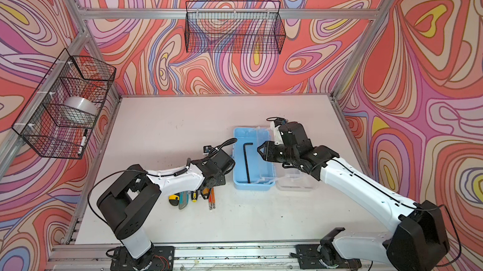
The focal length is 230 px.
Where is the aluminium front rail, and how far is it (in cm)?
(256, 267), 73.7 cm
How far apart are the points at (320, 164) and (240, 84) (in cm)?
75.2
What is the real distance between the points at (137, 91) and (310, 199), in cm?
99.6
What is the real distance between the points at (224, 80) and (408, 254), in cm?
97.1
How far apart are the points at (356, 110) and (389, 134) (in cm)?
24.5
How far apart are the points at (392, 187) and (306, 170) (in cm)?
54.2
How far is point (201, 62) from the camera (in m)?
1.130
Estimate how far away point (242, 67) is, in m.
1.156
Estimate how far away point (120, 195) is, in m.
0.482
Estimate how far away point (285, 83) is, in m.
1.239
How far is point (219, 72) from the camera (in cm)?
117.8
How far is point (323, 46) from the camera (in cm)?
107.2
